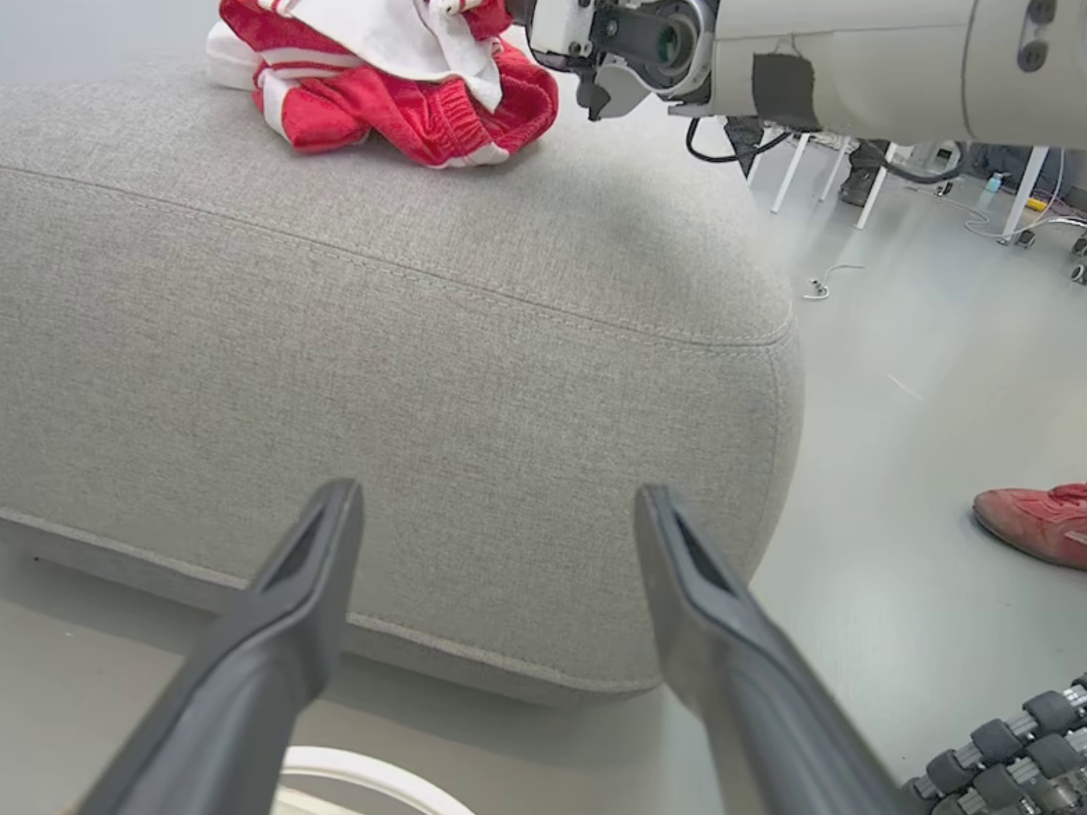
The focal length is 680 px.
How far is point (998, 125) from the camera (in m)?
0.237
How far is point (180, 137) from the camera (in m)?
0.348
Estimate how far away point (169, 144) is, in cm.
34.3
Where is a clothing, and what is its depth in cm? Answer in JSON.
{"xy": [394, 88], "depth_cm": 34.4}
